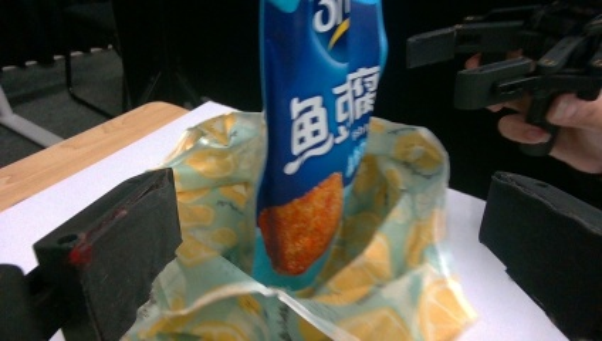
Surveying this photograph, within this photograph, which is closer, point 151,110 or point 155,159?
point 155,159

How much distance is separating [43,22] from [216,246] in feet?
7.423

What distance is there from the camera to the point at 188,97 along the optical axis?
1396 millimetres

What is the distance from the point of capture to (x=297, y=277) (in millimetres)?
231

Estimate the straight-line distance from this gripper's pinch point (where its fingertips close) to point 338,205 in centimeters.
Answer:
11.8

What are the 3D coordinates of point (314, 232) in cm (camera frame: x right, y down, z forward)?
(0.9, 4.2, 21.3)

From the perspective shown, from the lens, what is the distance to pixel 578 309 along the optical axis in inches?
2.55

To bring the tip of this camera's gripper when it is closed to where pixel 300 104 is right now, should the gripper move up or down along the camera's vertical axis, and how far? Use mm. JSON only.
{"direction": "up", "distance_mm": 41}

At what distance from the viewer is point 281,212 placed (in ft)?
0.587

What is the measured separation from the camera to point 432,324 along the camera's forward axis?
155mm

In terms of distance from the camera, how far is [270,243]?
0.193 m

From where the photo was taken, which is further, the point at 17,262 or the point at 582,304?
the point at 17,262

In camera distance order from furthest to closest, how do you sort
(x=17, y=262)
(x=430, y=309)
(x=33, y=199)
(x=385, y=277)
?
(x=33, y=199), (x=17, y=262), (x=385, y=277), (x=430, y=309)

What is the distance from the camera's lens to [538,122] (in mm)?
249

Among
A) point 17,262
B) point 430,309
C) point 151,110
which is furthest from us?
point 151,110

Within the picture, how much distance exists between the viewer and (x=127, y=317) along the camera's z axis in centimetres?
6.6

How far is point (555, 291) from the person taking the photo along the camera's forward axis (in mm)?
70

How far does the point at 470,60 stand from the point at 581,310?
23.8 cm

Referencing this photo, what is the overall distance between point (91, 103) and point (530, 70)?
6.177 feet

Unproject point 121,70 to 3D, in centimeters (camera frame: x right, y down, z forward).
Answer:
(-113.9, -63.7, 193.9)

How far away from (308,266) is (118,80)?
6.656 ft

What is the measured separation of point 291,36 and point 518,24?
195 mm

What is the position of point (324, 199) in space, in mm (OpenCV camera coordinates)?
(15, 19, 205)

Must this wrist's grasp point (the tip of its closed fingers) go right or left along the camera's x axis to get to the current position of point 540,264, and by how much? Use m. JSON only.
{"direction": "right", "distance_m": 0.047}

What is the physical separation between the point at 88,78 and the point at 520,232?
87.06 inches

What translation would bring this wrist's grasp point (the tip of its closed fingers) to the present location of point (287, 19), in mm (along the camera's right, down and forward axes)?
(-15, -72, 17)

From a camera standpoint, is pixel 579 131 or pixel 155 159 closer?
pixel 579 131
